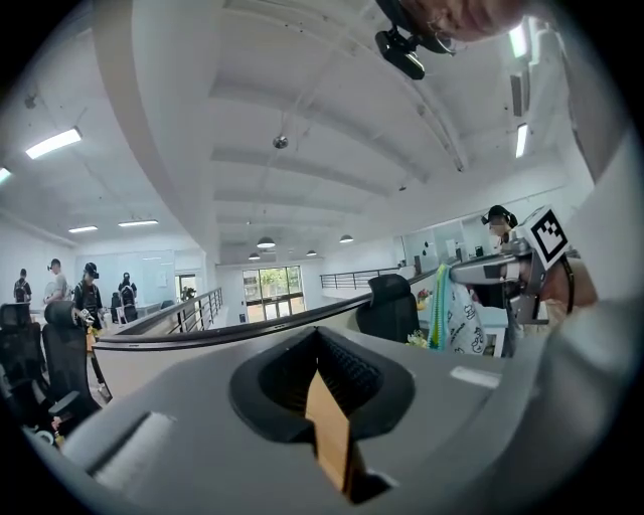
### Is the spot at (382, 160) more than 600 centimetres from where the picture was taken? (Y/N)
N

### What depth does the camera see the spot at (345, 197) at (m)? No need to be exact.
5.04

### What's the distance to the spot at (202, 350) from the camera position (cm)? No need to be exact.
46

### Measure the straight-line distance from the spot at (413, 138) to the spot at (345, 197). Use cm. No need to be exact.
287

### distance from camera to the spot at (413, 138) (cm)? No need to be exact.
240

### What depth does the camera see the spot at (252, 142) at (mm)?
2288

